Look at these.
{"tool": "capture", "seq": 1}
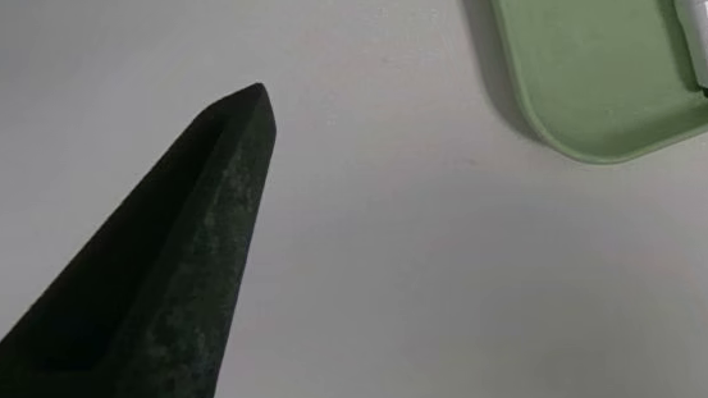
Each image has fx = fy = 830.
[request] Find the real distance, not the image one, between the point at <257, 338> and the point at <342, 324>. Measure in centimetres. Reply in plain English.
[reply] About 2.7 centimeters, straight-line.
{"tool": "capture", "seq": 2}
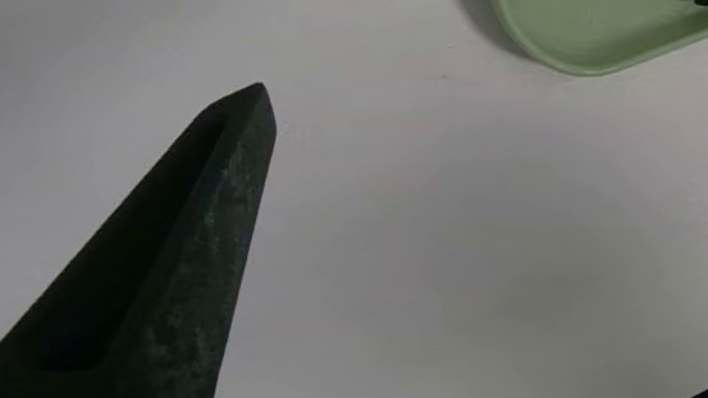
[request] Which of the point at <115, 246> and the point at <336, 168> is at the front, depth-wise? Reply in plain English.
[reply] The point at <115, 246>, I think.
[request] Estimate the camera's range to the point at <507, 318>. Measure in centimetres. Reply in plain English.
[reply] The depth is 27.9 centimeters.
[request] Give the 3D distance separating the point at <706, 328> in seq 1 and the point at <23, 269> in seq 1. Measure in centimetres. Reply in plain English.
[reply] Somewhere around 23.8 centimeters.
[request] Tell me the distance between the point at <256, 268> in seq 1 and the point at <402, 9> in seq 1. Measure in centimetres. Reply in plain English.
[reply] I get 9.4 centimeters.
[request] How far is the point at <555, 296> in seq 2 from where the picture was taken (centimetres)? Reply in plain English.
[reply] Depth: 28.0 centimeters.
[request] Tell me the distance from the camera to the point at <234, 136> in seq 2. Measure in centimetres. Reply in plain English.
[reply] The point at <234, 136> in seq 2 sits about 11.2 centimeters away.
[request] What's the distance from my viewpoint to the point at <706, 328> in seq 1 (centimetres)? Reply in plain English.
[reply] 30.9 centimeters, roughly.
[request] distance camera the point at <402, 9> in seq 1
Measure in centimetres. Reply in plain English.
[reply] Roughly 25.7 centimeters from the viewpoint.
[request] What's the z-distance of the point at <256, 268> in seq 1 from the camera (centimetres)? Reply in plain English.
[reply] Around 27.4 centimeters.
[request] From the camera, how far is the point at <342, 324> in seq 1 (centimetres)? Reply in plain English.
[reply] It's about 28.4 centimeters away.
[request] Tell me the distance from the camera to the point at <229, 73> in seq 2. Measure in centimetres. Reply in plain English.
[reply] 23.8 centimeters from the camera.
